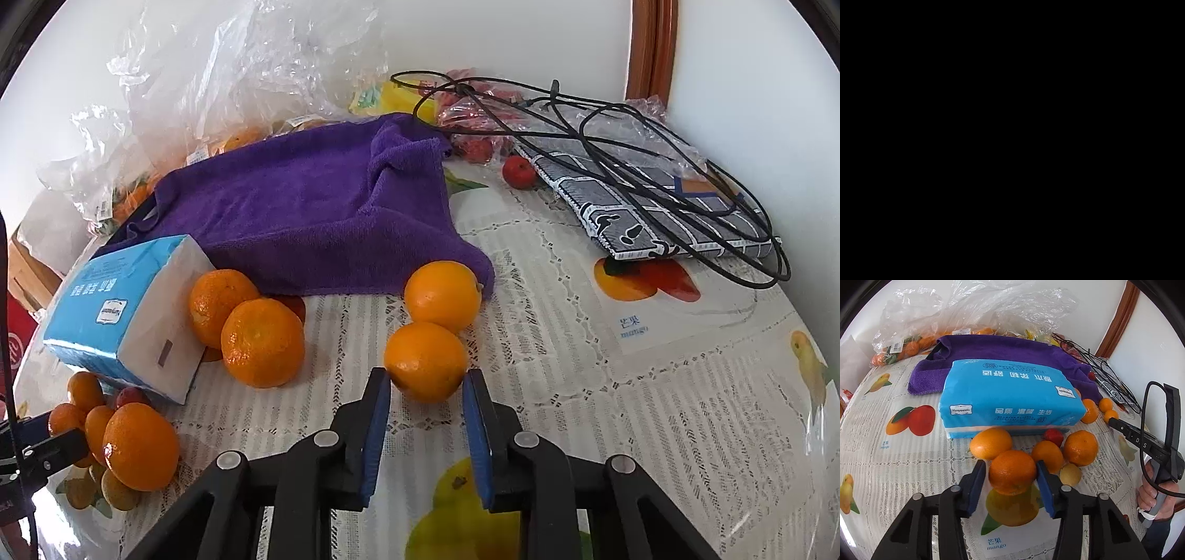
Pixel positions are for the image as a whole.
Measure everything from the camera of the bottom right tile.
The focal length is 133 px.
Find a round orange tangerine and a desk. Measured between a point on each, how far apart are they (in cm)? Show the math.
Round orange tangerine: pixel (1012, 471), depth ≈ 9.7 cm
Desk: pixel (904, 473), depth ≈ 10.4 cm
Gap in the image plane ≈ 11.8 cm
Depth gap = 10.4 - 9.7 = 0.7 cm
Straight-line distance = √(gap in the image plane² + depth gap²) = √(11.8² + 0.7²) = 11.8 cm
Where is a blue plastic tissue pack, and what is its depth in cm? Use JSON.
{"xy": [1010, 400], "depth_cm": 11.2}
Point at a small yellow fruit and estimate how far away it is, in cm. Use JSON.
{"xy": [1070, 474], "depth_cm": 12.4}
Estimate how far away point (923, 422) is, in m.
0.146
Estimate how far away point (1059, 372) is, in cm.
16.7
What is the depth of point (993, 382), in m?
0.119
